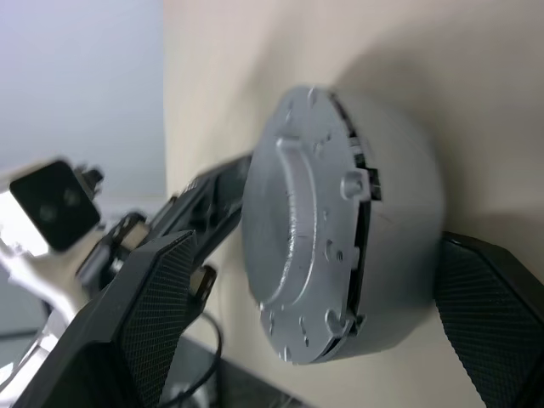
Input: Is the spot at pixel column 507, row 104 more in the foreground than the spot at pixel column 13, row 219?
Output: yes
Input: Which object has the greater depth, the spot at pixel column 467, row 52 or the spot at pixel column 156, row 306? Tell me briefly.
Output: Probably the spot at pixel column 467, row 52.
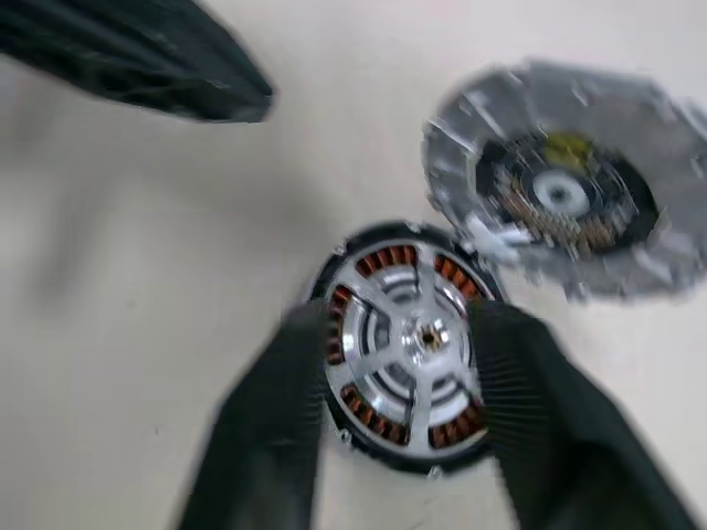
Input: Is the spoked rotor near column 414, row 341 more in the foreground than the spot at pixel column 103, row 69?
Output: no
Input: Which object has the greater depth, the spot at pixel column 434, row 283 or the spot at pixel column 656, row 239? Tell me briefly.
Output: Probably the spot at pixel column 434, row 283.
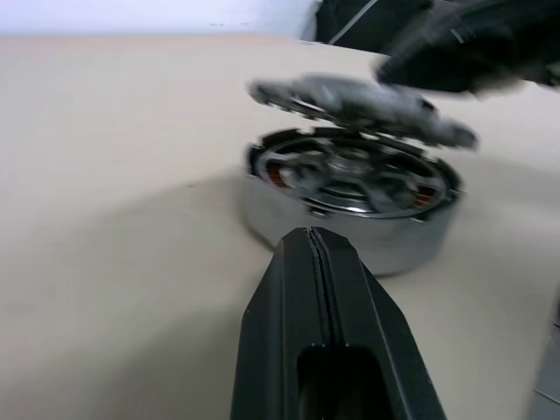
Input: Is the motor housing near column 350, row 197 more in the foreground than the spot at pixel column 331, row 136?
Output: yes
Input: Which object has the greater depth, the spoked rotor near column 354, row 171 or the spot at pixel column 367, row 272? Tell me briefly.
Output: Probably the spoked rotor near column 354, row 171.
